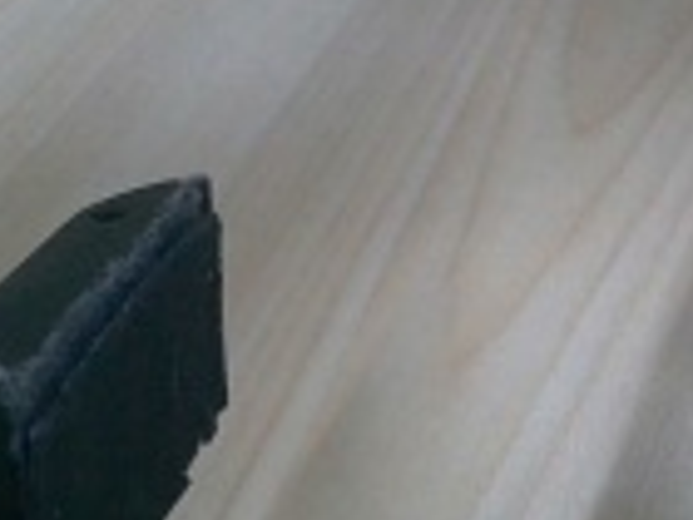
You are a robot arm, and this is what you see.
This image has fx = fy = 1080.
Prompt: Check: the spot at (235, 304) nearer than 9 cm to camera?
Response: No.

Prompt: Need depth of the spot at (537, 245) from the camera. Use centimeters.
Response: Approximately 15 cm.

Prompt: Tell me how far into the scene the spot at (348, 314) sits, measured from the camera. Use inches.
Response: Approximately 6 in.

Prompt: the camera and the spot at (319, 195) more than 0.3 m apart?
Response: No.

